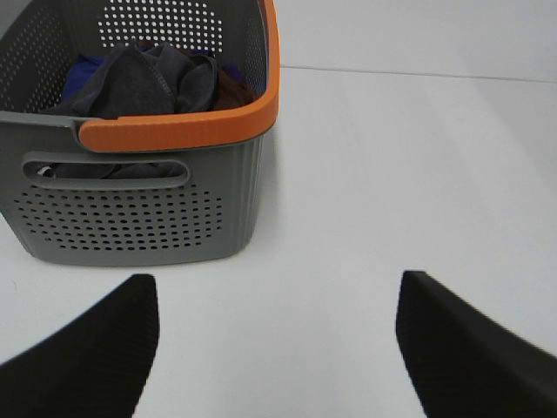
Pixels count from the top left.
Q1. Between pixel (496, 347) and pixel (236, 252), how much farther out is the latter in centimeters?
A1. 37.3 centimetres.

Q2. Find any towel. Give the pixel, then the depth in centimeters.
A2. (143, 78), 44.3 centimetres

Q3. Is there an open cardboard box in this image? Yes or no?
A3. No.

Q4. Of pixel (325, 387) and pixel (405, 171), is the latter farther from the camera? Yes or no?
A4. Yes.

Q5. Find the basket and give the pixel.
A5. (131, 223)

